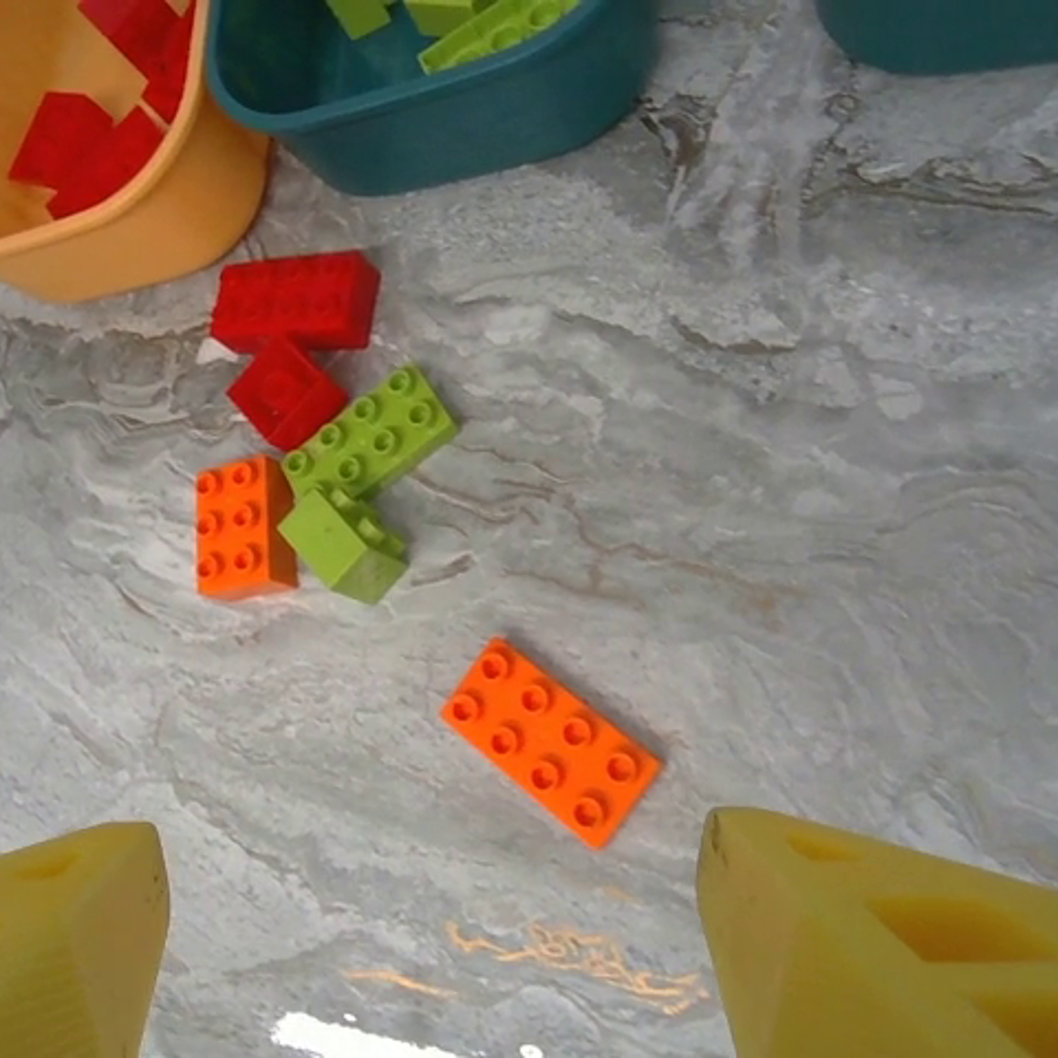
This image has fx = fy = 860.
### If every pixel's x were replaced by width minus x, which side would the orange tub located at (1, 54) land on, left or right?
right

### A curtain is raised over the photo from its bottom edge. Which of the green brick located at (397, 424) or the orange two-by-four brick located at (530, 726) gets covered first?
the orange two-by-four brick

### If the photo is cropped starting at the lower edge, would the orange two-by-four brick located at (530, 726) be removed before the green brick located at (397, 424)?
yes

